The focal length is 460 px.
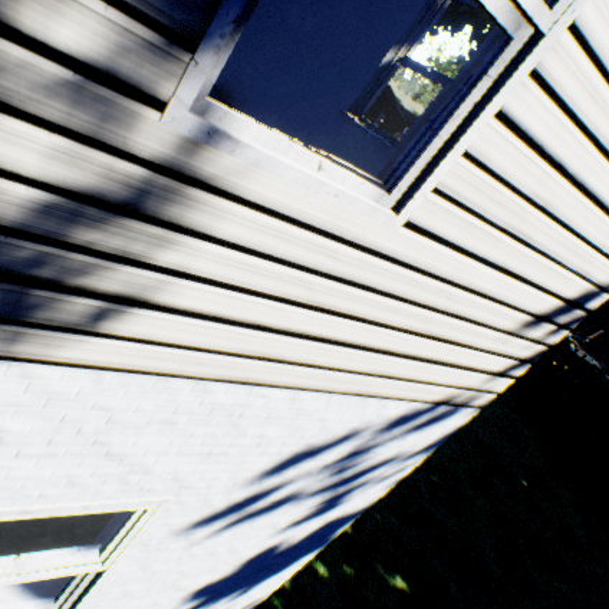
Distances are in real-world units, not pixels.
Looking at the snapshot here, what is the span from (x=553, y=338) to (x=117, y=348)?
2851 mm

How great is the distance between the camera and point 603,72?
1713mm

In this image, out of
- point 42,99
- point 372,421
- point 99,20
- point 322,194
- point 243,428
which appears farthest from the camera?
point 372,421

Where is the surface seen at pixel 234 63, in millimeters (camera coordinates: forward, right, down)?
(7179, -1173, -4021)

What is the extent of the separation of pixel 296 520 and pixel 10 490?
88.8 inches

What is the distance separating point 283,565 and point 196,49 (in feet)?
14.5

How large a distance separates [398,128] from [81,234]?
188 ft

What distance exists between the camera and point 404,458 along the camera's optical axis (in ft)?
12.3

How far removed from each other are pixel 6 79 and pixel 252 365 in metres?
1.46

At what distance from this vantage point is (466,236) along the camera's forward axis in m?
2.07

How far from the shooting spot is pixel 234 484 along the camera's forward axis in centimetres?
286

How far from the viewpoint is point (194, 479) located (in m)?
2.61

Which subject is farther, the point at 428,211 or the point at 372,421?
the point at 372,421

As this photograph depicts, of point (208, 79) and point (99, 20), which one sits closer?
point (99, 20)

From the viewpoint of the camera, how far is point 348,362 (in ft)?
7.92

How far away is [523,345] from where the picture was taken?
10.4 feet

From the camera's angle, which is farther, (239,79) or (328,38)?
(239,79)

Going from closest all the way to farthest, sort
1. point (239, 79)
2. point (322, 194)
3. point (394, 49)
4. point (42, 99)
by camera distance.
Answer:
point (42, 99) < point (322, 194) < point (394, 49) < point (239, 79)

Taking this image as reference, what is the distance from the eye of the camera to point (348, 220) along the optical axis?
1.70m

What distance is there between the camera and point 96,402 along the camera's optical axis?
1831 millimetres

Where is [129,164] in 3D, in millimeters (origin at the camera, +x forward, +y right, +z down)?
(1192, -484, -386)

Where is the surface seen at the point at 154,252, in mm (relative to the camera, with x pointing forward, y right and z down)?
(1434, -488, -171)

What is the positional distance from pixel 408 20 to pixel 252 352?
4.23 meters
